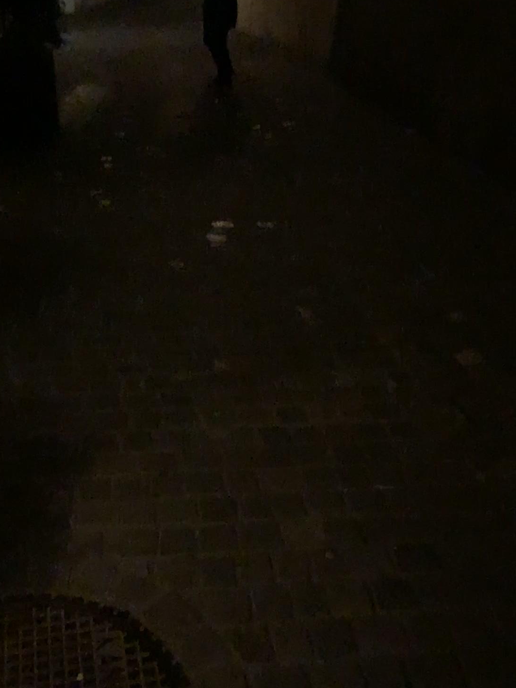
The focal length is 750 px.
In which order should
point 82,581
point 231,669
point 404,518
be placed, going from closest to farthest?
1. point 231,669
2. point 82,581
3. point 404,518

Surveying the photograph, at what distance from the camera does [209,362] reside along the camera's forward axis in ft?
8.78

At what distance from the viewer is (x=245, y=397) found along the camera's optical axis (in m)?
2.47

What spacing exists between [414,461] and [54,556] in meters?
1.05

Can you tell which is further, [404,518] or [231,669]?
[404,518]

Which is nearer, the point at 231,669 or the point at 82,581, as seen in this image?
the point at 231,669

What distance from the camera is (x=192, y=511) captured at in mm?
1969

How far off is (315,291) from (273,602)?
180 cm

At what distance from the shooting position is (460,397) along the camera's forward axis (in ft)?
8.31

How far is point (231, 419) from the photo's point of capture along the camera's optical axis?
92.8 inches

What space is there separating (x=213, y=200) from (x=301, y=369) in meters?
2.02

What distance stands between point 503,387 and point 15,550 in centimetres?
166

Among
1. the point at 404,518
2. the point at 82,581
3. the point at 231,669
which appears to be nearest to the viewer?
the point at 231,669

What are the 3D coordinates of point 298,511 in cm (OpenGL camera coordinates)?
(11, -44, -199)

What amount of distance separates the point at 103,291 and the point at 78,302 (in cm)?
15

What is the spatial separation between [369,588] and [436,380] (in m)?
1.05

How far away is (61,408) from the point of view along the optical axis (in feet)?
7.74

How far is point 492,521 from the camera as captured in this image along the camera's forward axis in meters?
1.99

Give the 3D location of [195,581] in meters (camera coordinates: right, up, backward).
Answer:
(-0.15, -0.55, -1.75)

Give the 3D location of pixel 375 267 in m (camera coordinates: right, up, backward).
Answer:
(0.56, 0.37, -3.58)

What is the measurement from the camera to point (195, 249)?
371cm

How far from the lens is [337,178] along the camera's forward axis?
15.6 ft
